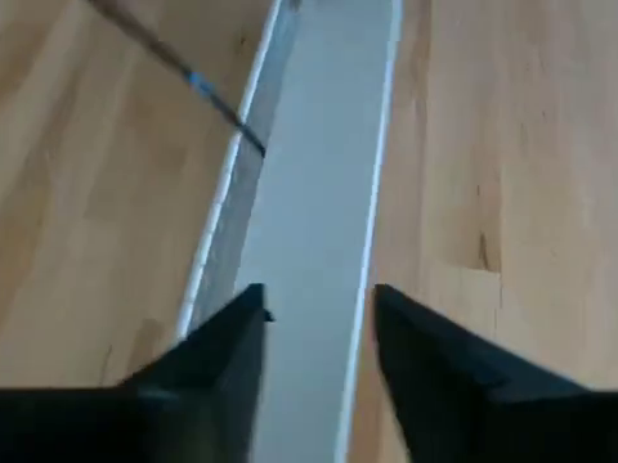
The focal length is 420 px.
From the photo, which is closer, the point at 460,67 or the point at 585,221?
the point at 585,221

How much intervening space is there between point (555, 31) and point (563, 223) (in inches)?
5.68

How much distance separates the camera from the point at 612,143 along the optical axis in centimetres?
26.5

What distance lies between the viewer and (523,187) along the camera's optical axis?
245mm

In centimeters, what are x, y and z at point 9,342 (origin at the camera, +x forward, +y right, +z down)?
(17.9, -13.6, 5.0)

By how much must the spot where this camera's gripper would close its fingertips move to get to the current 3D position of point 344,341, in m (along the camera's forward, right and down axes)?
(0.068, 0.011, 0.028)

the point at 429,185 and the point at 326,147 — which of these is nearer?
the point at 326,147

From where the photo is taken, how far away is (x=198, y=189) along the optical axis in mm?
218

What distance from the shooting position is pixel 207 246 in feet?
0.681

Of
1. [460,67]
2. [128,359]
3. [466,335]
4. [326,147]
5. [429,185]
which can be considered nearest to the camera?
[466,335]

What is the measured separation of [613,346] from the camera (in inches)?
8.59

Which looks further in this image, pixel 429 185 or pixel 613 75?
pixel 613 75

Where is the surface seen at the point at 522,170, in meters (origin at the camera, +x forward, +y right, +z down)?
(0.249, 0.123, -0.035)

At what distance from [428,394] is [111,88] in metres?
0.236

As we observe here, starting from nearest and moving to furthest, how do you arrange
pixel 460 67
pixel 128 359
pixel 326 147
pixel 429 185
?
pixel 128 359
pixel 326 147
pixel 429 185
pixel 460 67

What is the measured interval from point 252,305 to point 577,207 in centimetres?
22.9

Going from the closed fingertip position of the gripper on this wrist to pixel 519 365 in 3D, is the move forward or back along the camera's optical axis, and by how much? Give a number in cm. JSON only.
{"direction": "back", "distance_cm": 4.3}

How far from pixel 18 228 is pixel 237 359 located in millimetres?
188

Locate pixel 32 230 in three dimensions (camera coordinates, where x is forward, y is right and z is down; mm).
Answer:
(198, -137, 0)

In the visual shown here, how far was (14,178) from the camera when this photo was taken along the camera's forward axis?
0.677 feet

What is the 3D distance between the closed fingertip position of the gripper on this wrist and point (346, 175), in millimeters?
107

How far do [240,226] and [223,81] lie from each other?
93mm

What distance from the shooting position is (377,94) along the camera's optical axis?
0.221 m

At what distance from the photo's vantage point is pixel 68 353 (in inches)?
7.14

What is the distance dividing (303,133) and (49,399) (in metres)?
0.191

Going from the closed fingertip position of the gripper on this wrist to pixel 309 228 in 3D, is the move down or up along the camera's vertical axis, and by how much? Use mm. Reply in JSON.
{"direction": "up", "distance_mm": 20}

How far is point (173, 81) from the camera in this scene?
23.9 centimetres
